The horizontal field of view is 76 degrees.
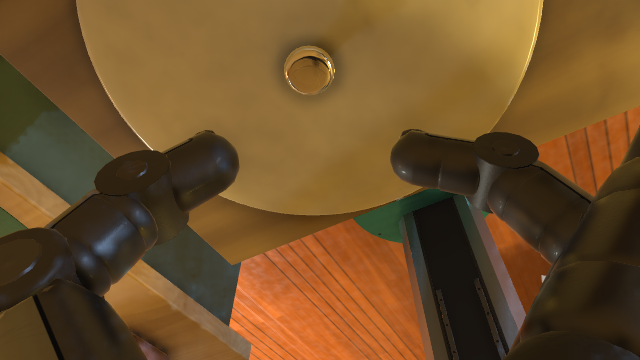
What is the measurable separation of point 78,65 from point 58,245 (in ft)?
0.494

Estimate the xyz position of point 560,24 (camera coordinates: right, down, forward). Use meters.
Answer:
(0.111, -0.072, 0.190)

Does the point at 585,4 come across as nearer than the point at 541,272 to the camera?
Yes

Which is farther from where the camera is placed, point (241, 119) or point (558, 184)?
point (241, 119)

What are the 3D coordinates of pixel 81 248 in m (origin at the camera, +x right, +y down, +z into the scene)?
(-0.053, 0.015, 0.091)

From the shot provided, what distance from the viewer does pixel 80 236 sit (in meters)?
0.092

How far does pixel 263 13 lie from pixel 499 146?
0.112 meters

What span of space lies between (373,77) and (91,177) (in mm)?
482

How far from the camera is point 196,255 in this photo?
0.665 m

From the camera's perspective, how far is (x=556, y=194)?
0.091 meters

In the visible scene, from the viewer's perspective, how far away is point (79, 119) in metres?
0.223

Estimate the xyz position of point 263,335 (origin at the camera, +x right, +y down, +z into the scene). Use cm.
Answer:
(-28.1, 77.2, 203.5)

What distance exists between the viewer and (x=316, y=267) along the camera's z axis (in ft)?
5.562

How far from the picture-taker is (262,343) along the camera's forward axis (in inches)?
82.03

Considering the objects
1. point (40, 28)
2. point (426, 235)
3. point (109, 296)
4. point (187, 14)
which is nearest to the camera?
point (187, 14)

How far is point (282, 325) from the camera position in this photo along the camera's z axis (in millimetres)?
1976

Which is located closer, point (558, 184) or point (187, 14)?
point (558, 184)

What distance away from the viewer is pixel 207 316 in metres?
0.603

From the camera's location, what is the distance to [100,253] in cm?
9.3

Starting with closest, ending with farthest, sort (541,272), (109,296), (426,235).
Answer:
(109,296) < (426,235) < (541,272)

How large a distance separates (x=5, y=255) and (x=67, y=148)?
51.1 cm

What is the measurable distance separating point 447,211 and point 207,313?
701 mm

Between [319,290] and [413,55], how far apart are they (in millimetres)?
1703
